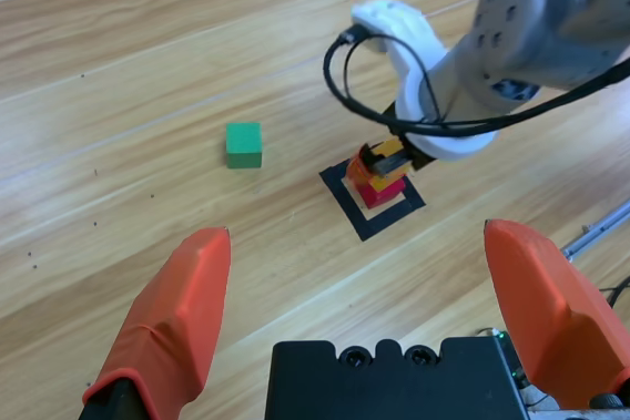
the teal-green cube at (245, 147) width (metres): 0.040
